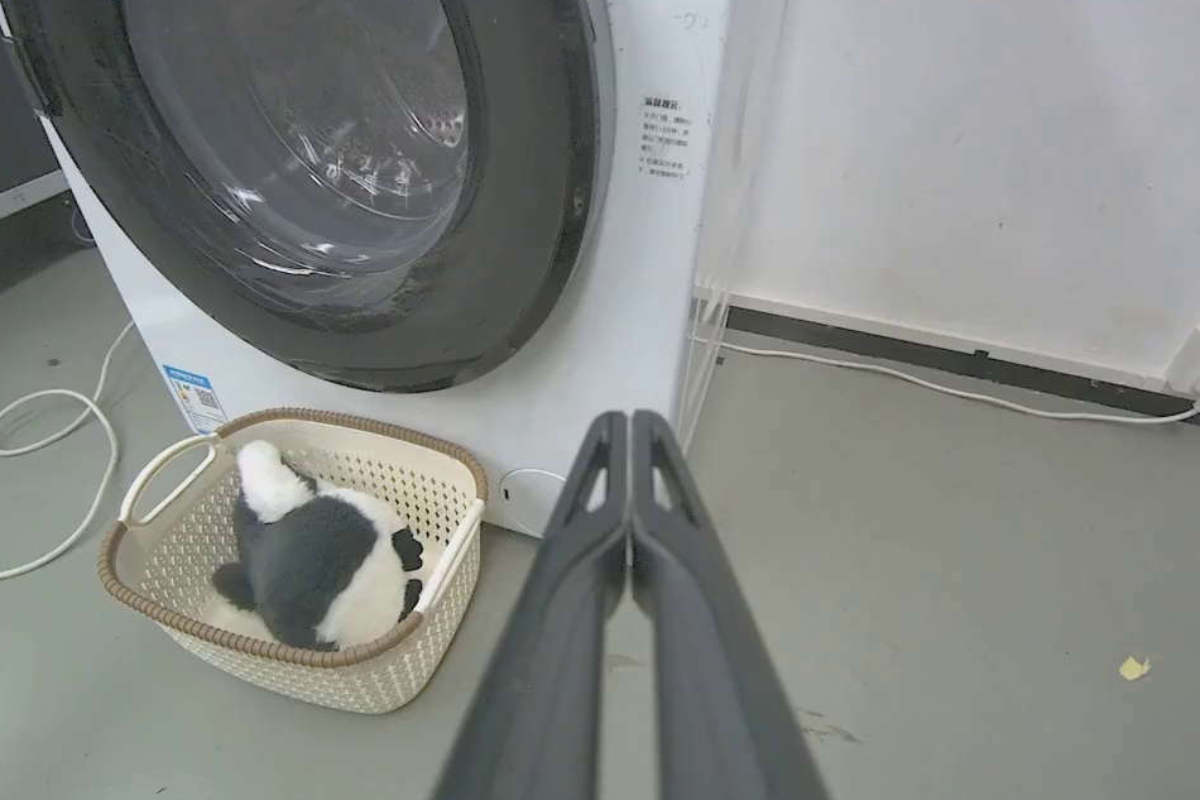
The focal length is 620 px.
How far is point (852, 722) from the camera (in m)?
0.569
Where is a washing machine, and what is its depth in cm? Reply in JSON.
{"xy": [407, 142], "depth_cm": 47.1}
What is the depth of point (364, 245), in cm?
52.7
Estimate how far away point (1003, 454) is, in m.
0.849
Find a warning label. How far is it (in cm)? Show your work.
Pixel: (665, 123)
Edge pixels: (662, 177), (668, 98)
Apparent span = √((668 − 662)² + (177 − 98)²) = 79 px
True span ≈ 4.5 cm
Depth = focal length × true span ÷ apparent span = 620 × 4.5 ÷ 79 = 35.3 cm
